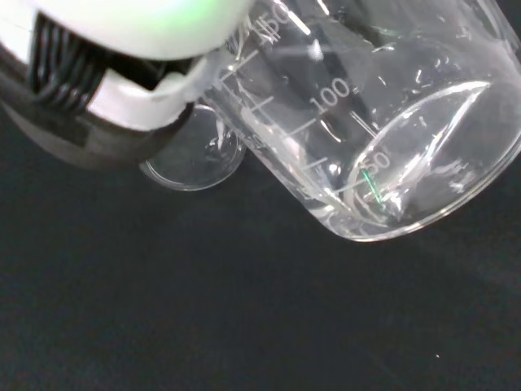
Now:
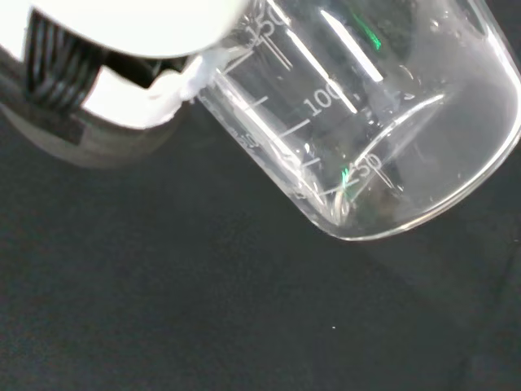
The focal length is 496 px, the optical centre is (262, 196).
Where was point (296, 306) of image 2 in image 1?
[380, 342]
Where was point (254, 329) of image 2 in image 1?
[336, 371]
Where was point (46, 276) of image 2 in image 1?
[128, 335]
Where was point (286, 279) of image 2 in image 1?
[364, 314]
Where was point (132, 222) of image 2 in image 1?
[199, 276]
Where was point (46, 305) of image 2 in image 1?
[129, 362]
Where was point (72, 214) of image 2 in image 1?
[146, 276]
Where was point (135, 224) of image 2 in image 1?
[202, 277]
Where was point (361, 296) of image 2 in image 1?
[456, 324]
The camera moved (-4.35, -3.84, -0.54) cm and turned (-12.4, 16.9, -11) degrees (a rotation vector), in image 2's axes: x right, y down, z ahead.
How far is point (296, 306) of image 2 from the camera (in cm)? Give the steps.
Match in image 1: (380, 342)
Lens distortion: small
With the camera's turn undone = (380, 342) rotated by (12.4, -16.9, 11) degrees = (212, 234)
Disparity in x = 212 - 296 = -84 px
Pixels from centre = 212 - 262 = -50 px
Depth = (focal length * move right - pixels from centre * move ahead) / disparity = (496 * (-4.35) - (-50) * (-0.54)) / (-84) = (-2157.6 - 27) / (-84) = -2184.6 / (-84) = 26.0 cm
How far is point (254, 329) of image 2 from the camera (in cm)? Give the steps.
Match in image 1: (336, 371)
Lens distortion: small
With the camera's turn undone = (336, 371) rotated by (12.4, -16.9, 11) degrees = (166, 255)
Disparity in x = 166 - 254 = -88 px
Pixels from centre = 166 - 262 = -96 px
Depth = (focal length * move right - pixels from centre * move ahead) / disparity = (496 * (-4.35) - (-96) * (-0.54)) / (-88) = (-2157.6 - 51.84) / (-88) = -2209.44 / (-88) = 25.1 cm
